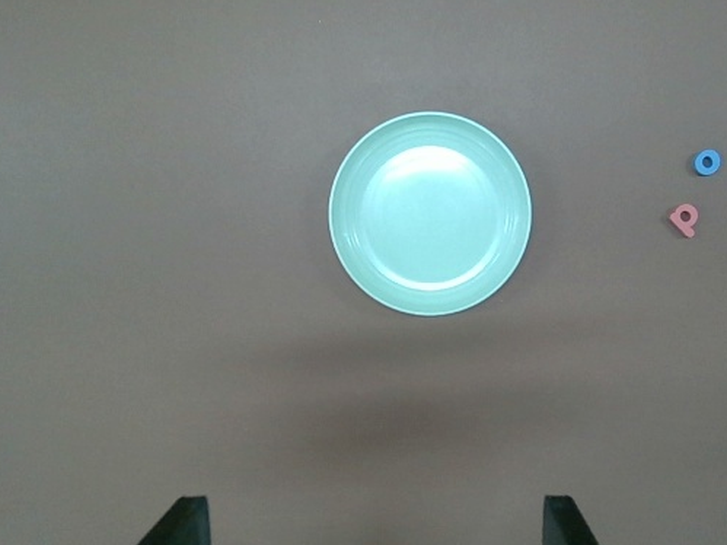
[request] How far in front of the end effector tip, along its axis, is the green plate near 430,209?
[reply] 41.5cm
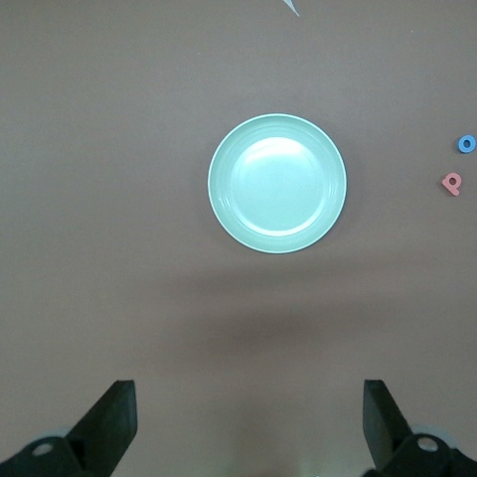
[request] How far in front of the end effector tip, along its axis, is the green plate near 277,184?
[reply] 41.5cm
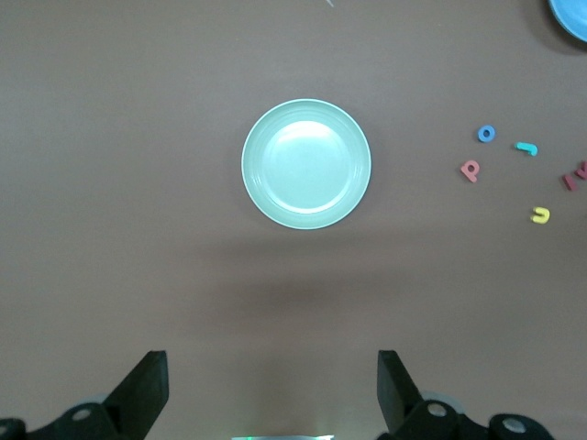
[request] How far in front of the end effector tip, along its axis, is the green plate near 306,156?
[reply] 40.7cm
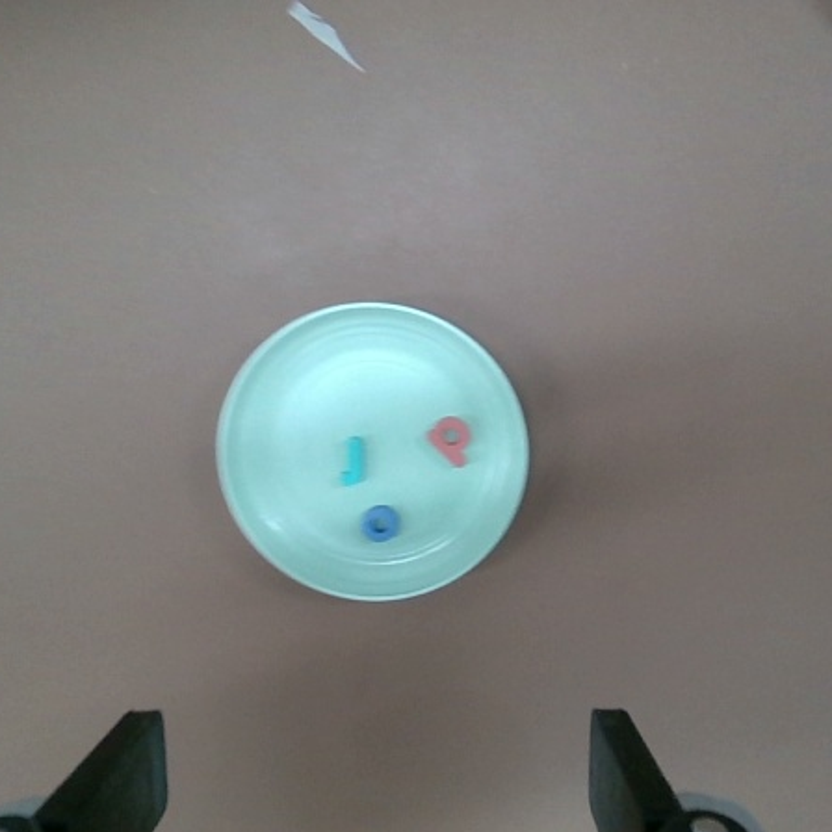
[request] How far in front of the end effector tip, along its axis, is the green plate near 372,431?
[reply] 32.0cm
